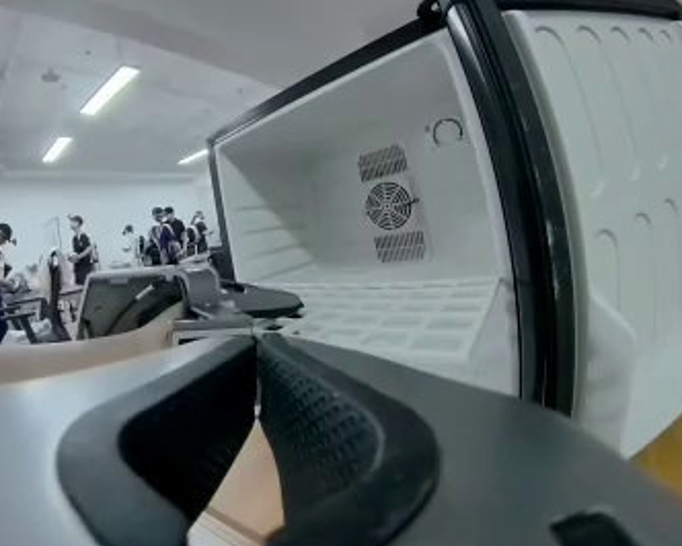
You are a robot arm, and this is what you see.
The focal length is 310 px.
> Using depth, how far is the fridge at (383,208) from the spot at pixel (163,31)? (in meters) Tell me briefly.
About 1.46 m.
> Please tell me the depth of the fridge at (383,208) as seen from the camera. (in meters) Tell me briefly.
Somewhere near 0.53 m.
> Who's farther from the camera here, the spot at pixel (179,161) or the spot at pixel (21,70)? Answer in a sentence.
My answer is the spot at pixel (179,161).
